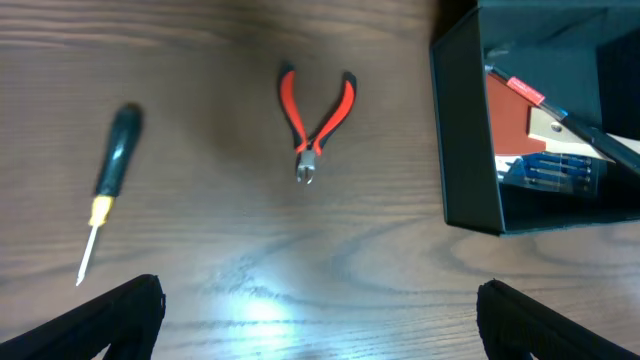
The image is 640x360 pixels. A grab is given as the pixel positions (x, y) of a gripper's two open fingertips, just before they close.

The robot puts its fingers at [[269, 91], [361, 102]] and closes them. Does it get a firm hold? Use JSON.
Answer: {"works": true}

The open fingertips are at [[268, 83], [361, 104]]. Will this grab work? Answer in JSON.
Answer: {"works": true}

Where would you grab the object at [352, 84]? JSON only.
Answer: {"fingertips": [[270, 104], [357, 114]]}

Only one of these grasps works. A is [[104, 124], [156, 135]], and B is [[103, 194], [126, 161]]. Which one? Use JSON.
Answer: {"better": "A", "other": "too_narrow"}

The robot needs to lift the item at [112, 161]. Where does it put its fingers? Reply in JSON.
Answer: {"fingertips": [[92, 169], [137, 182]]}

